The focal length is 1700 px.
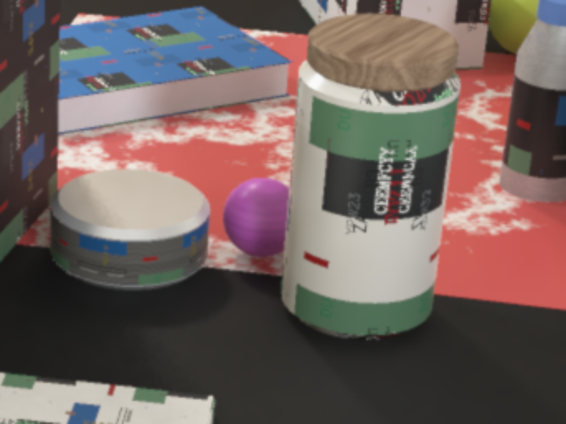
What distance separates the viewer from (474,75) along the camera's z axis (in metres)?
1.208

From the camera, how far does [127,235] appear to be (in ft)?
2.844

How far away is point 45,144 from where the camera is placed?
94.3cm

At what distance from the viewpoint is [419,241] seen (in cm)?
83.4

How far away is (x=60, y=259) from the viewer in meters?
0.890

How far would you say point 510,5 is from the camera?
47.76 inches

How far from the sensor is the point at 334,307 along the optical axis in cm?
84.2

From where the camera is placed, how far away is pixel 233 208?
2.985 ft
